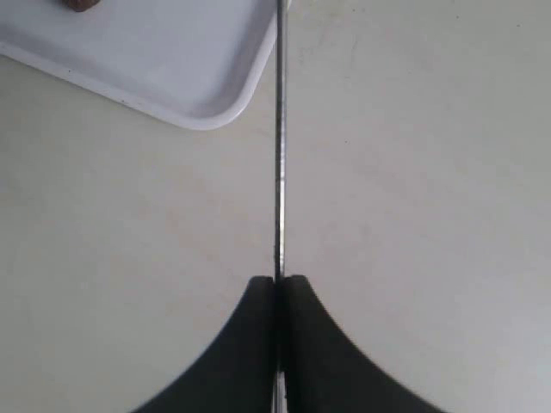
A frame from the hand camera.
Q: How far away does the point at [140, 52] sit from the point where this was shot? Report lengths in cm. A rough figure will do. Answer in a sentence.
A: It's about 24 centimetres away.
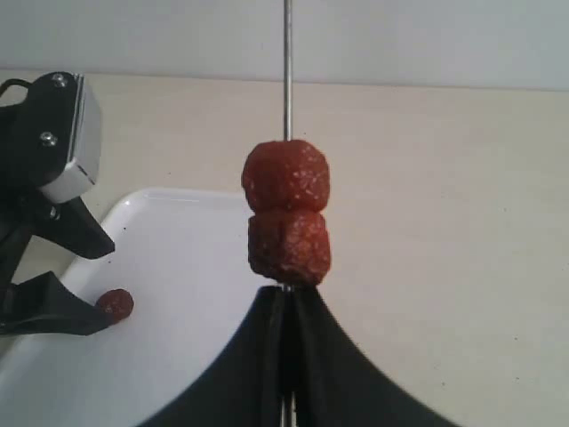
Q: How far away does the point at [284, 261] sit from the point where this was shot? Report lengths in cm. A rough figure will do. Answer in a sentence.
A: It's about 10 centimetres away.
